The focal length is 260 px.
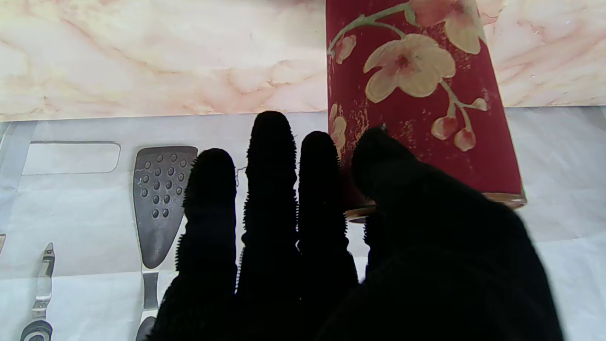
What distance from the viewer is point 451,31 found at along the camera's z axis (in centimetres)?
11.2

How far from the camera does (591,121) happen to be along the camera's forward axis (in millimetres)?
525

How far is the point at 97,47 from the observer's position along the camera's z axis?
229 mm

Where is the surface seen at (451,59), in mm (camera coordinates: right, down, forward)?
(60, -45, 107)

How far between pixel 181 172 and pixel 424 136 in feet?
1.12

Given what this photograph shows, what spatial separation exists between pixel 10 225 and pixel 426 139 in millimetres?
469

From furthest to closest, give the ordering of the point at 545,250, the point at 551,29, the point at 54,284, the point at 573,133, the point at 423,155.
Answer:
the point at 573,133 > the point at 545,250 > the point at 54,284 > the point at 551,29 > the point at 423,155

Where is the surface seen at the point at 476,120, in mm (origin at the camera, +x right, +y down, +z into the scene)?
(67, -19, 102)

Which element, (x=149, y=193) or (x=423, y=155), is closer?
(x=423, y=155)

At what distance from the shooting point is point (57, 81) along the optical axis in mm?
268

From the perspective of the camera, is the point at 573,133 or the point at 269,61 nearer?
the point at 269,61

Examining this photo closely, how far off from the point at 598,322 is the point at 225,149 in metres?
0.65

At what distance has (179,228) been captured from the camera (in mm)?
337

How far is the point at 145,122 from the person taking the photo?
1.217 ft

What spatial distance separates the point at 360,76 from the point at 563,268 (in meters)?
0.55

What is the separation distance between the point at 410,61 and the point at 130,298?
37.8cm

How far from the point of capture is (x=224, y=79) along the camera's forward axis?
29.3 cm

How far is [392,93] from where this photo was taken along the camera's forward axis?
109 mm

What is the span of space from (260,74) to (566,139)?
0.61 meters

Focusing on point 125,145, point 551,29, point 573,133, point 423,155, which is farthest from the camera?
point 573,133

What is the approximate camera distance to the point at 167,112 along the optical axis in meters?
0.35

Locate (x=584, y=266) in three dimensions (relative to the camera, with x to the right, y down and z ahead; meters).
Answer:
(0.472, 0.170, 0.431)
